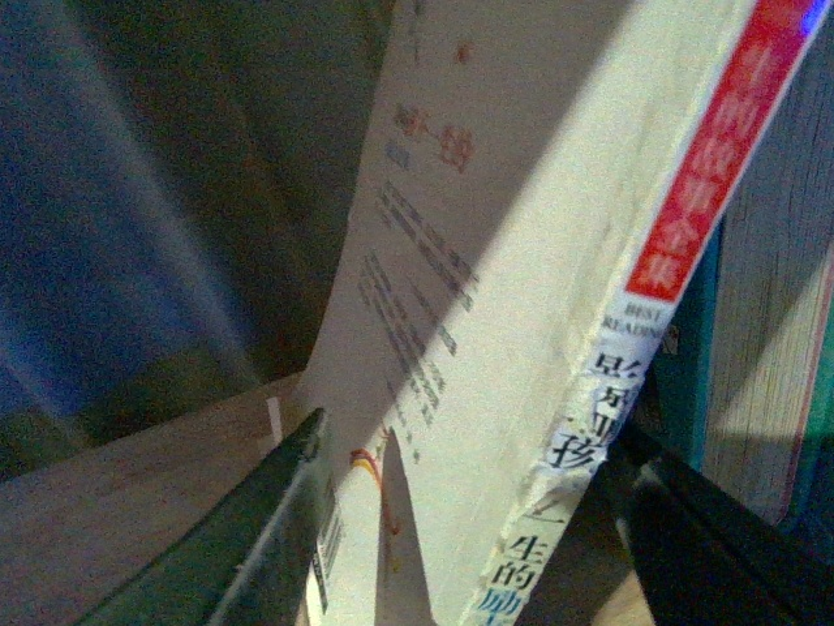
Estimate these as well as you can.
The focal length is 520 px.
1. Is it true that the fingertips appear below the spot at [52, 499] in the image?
no
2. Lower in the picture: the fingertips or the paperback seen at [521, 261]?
the fingertips
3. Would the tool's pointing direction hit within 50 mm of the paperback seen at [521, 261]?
yes
